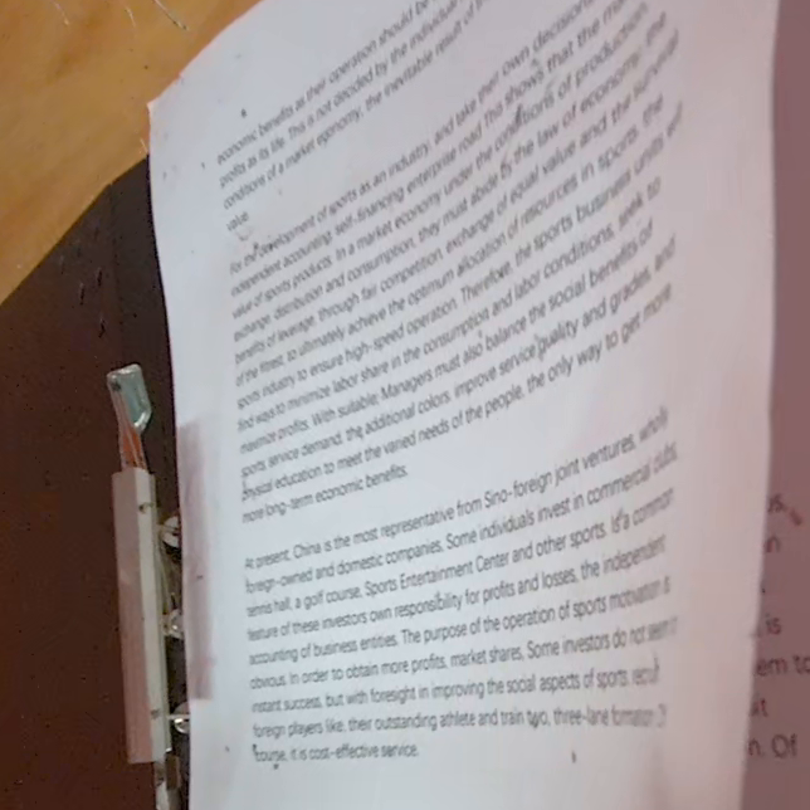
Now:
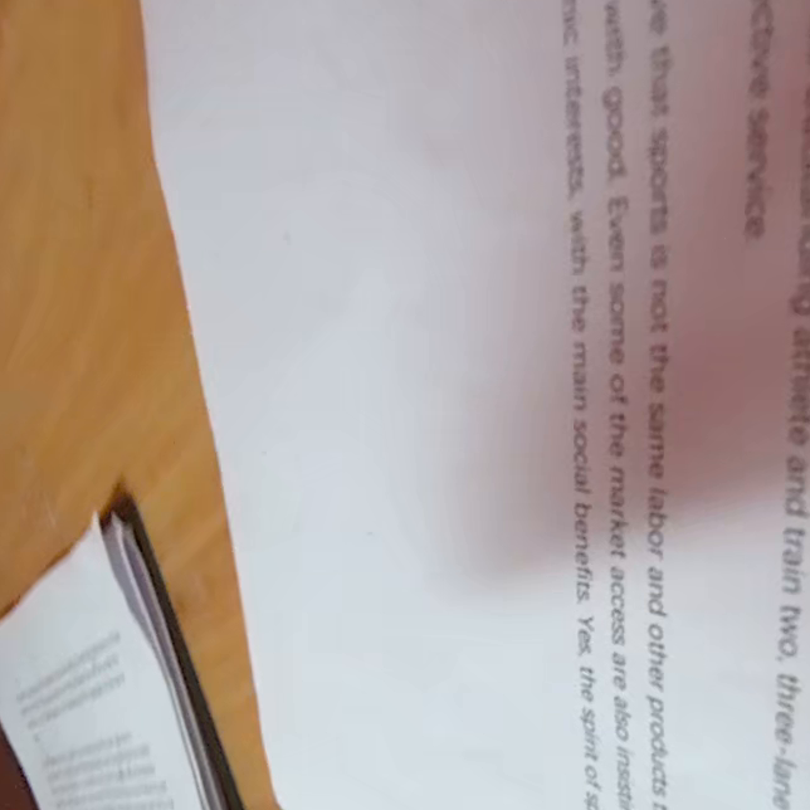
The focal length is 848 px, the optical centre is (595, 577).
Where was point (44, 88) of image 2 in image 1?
out of view
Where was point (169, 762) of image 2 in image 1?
[746, 10]
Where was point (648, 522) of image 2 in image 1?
out of view
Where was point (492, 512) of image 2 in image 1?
out of view
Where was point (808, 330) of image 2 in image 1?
out of view
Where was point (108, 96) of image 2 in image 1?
out of view
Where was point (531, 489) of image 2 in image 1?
out of view
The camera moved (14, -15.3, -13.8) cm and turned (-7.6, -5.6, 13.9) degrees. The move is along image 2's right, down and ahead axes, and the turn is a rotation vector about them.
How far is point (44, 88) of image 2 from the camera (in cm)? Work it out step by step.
Match in image 1: out of view, so can't triangulate
Depth ≈ 20.4 cm
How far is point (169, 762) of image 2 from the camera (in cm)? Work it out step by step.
Match in image 1: (746, 10)
Lens distortion: small, but non-square pixels can throw off triangulation
Depth ≈ 25.3 cm
